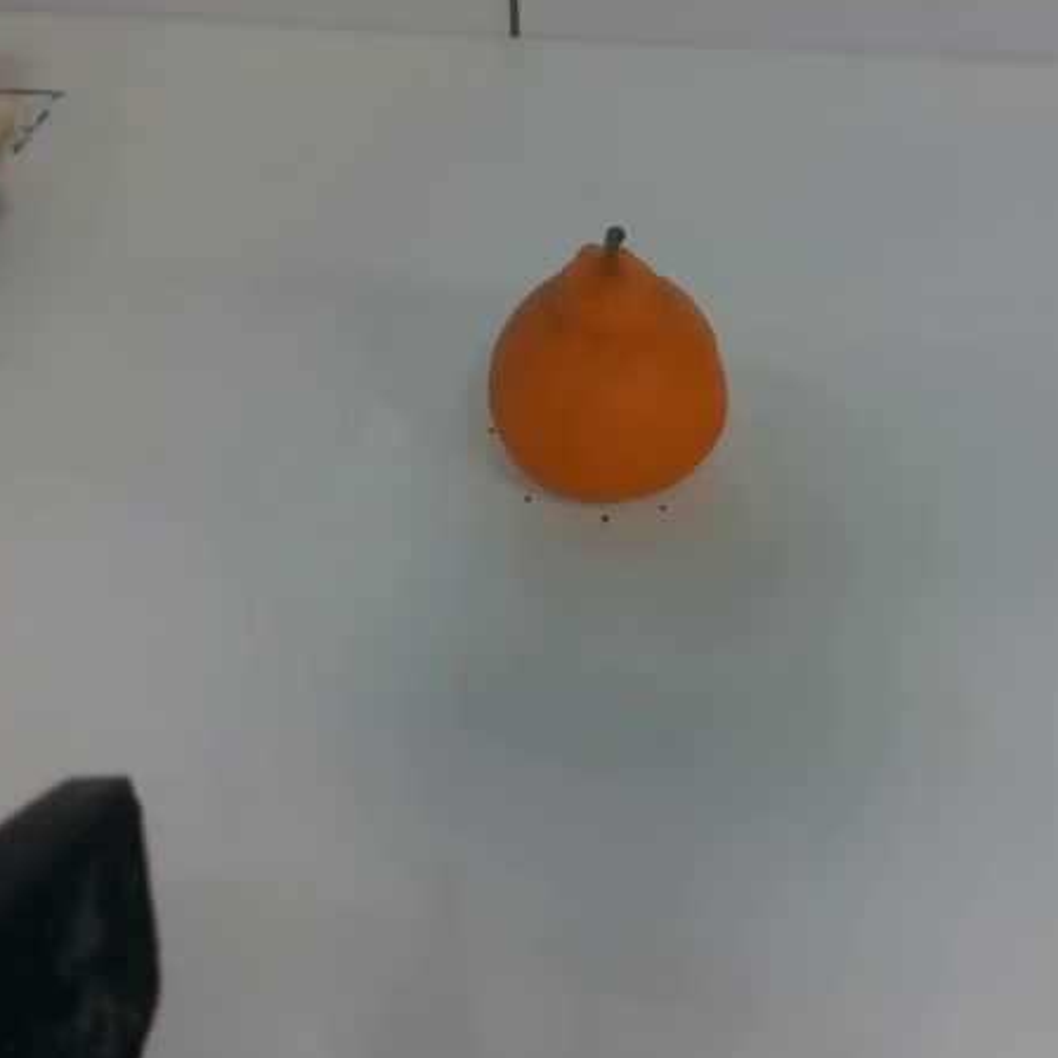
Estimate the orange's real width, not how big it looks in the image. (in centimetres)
7.9 centimeters
